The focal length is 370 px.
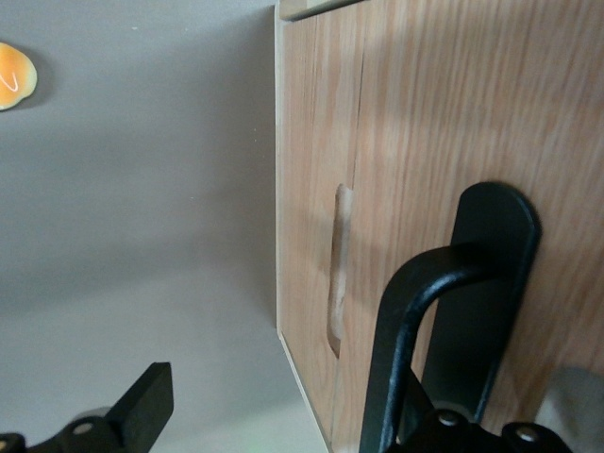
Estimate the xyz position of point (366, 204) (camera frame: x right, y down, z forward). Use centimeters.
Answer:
(3.2, -1.4, 18.8)

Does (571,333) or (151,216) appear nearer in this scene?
(571,333)

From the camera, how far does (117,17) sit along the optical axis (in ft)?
0.878

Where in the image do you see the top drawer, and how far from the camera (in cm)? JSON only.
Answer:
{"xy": [472, 113], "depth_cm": 11.3}

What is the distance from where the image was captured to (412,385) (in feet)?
0.407

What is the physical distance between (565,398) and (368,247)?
10.8 centimetres

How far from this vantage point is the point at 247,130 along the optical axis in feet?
1.082

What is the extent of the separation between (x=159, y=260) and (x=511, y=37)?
32.9 centimetres

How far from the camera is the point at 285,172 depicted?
1.080 feet

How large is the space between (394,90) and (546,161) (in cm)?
7.8

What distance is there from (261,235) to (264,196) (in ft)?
0.136

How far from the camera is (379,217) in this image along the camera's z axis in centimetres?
17.7

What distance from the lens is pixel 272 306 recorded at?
0.415m

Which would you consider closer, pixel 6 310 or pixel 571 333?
pixel 571 333

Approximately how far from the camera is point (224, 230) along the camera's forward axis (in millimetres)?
360

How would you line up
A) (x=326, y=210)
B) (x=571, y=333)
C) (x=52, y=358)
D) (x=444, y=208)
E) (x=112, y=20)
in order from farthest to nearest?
(x=52, y=358) > (x=112, y=20) > (x=326, y=210) > (x=444, y=208) > (x=571, y=333)

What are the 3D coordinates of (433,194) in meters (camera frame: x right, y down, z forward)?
(0.048, -0.014, 0.136)

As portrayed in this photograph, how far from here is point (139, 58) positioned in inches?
11.10

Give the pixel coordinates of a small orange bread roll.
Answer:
(12, 75)
